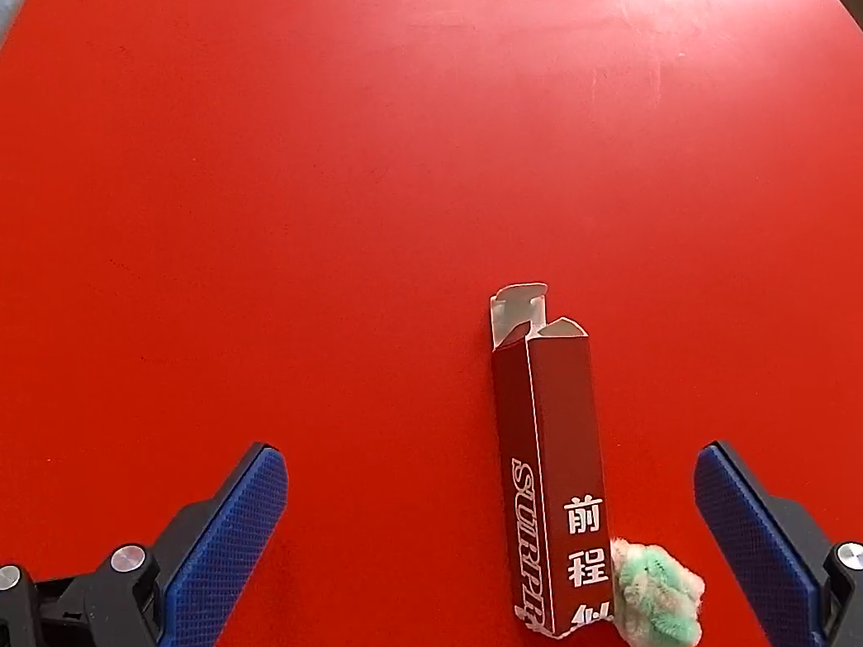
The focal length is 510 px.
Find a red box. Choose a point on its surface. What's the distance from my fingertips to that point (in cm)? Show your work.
Where the fingertips would meet: pixel (490, 443), depth ≈ 13.1 cm
Red box: pixel (542, 361), depth ≈ 12.6 cm
Ahead = object depth - fingertip depth = 12.6 - 13.1 = -0.5 cm
Right of the fingertips ≈ 1.3 cm
Down from the fingertips ≈ -2.2 cm
Distance = √(ahead² + right² + down²) = √((-0.5)² + 1.3² + (-2.2)²) = 2.6 cm
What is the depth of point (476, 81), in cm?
16.7
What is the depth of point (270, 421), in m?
0.125
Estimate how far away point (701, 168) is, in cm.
17.3
